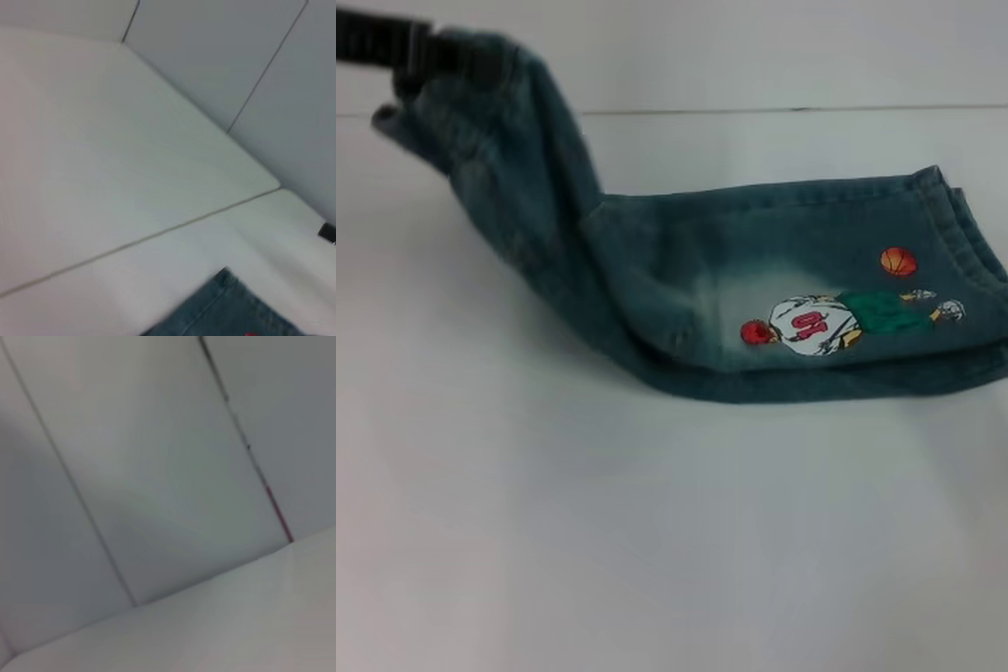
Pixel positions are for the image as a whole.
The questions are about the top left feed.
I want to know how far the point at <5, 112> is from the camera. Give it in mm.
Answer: 637 mm
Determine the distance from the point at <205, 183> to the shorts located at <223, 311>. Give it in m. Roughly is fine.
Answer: 0.26 m
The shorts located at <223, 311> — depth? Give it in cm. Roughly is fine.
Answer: 51 cm
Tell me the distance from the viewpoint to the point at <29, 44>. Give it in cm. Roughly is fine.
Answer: 85 cm
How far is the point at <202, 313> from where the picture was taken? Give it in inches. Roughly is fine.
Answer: 19 in
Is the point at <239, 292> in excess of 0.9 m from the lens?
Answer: no
